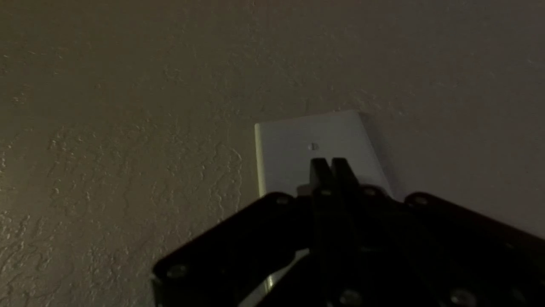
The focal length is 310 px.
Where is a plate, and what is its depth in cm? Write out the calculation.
Position in the image: (285, 154)
Edges: (257, 160), (375, 152)
Apparent size = √((375 − 257)² + (160 − 152)²) = 118 px
Actual size ≈ 8.2 cm
Depth = focal length × actual size / apparent size = 310 × 8.2 / 118 = 21.5 cm
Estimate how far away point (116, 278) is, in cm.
17.8
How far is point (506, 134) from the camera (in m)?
0.217
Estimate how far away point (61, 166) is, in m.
0.242
